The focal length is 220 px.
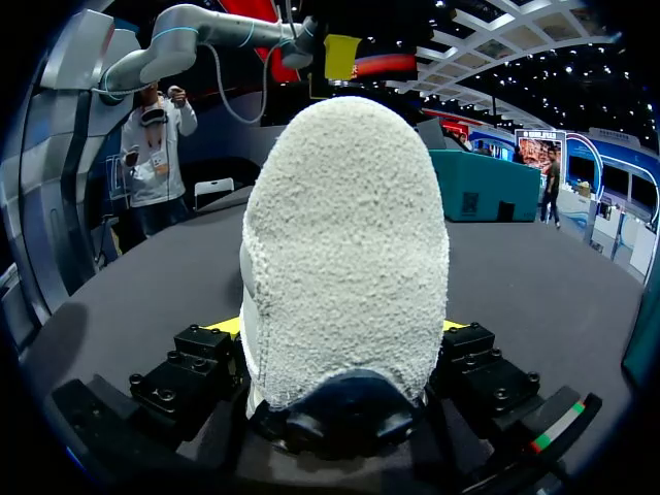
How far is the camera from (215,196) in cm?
204.7

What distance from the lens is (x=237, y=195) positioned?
2.333ft

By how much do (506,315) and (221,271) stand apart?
29.3 centimetres

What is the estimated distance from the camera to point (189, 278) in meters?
0.203

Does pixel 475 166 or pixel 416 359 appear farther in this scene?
pixel 475 166

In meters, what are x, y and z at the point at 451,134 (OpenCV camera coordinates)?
(1.590, -1.403, 2.450)

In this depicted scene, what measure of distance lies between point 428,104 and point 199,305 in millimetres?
6853

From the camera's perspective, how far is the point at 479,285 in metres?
0.187

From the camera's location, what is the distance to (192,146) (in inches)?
88.53

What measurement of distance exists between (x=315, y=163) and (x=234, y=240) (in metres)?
0.301

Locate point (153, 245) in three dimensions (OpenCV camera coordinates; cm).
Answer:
(-32.4, 1.6, 29.1)

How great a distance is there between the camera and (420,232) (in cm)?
5.3

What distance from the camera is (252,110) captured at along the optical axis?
223.9cm

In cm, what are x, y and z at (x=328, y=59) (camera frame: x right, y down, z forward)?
(-0.5, -13.8, 12.9)

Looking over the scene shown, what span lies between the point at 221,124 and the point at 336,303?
300.0cm

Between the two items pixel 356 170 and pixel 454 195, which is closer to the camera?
pixel 356 170

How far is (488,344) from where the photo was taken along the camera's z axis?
0.065 m

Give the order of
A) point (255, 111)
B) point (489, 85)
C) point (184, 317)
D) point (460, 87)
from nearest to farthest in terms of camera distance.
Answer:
point (184, 317) < point (255, 111) < point (489, 85) < point (460, 87)

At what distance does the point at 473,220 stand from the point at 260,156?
252.8 centimetres

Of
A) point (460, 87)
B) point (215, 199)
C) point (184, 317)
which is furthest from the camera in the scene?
point (460, 87)

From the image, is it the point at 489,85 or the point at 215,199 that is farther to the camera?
the point at 489,85

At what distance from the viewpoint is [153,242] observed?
11.92 inches

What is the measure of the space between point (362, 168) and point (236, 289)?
7.35 inches
